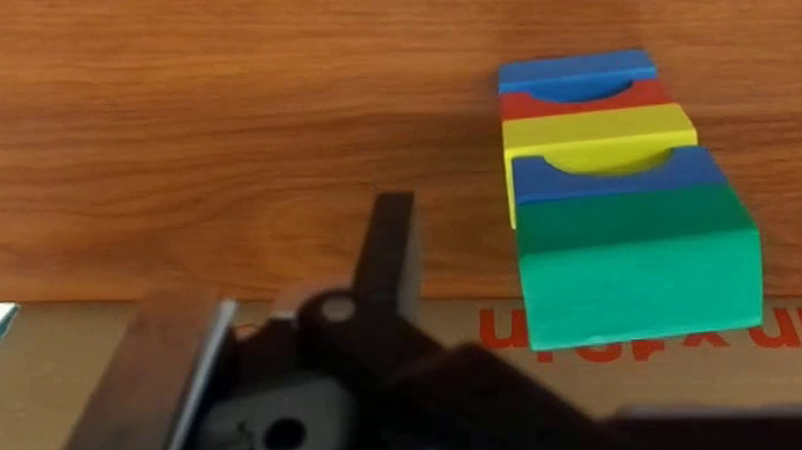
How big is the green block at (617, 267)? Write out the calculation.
Physical span ≈ 6.0 cm
Edges: (521, 277), (761, 254)
Span in the image = √((761 − 521)² + (277 − 254)²) = 241 px
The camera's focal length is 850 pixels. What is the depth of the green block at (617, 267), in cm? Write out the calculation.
Depth = focal length × physical span / span in the image = 850 × 6.0 / 241 = 21.2 cm
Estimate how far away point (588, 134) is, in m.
0.272
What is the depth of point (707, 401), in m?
0.363
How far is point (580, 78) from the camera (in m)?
0.320
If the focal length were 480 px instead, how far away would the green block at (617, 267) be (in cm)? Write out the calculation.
Depth = focal length × physical span / span in the image = 480 × 6.0 / 241 = 12.0 cm
